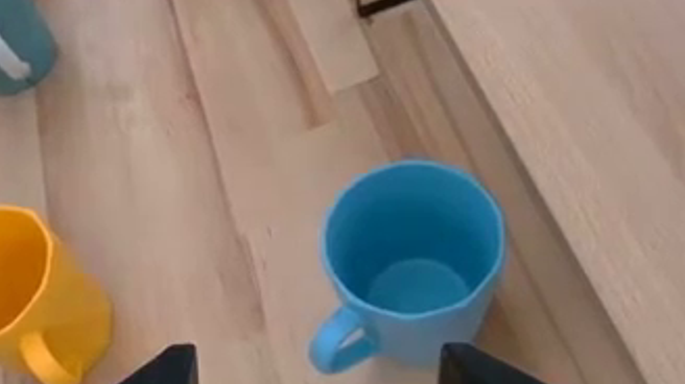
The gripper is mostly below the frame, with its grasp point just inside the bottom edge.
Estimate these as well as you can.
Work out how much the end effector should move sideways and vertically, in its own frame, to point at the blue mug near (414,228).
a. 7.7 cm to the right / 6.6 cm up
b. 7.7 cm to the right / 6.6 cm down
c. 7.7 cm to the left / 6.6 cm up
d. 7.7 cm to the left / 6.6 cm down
b.
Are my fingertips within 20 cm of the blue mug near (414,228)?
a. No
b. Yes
a.
